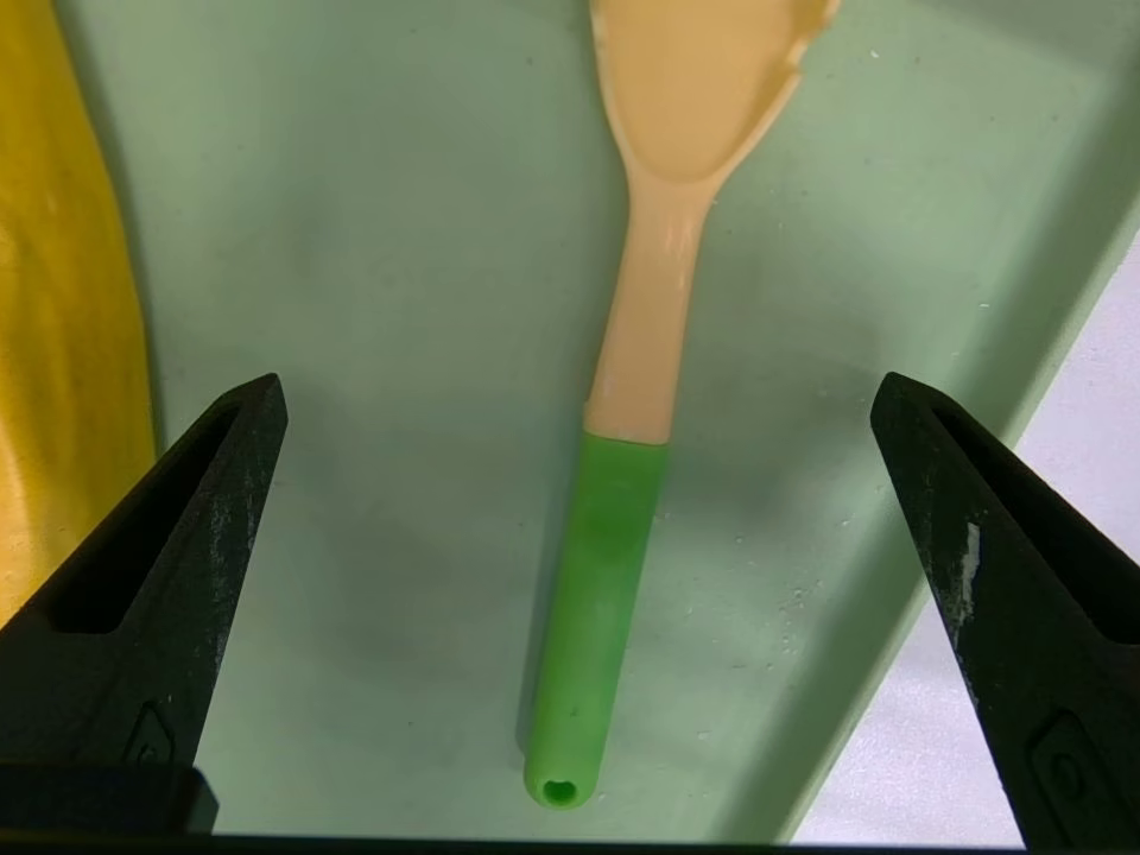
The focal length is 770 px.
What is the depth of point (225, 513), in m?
0.094
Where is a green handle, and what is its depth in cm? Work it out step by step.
Position in the image: (616, 485)
Edges: (550, 615), (628, 630)
Apparent size = √((628 − 550)² + (630 − 615)²) = 79 px
Real size ≈ 1.4 cm
Distance from the camera = focal length × real size / apparent size = 770 × 1.4 / 79 = 13.6 cm
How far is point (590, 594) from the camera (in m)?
0.133
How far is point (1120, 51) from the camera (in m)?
0.120
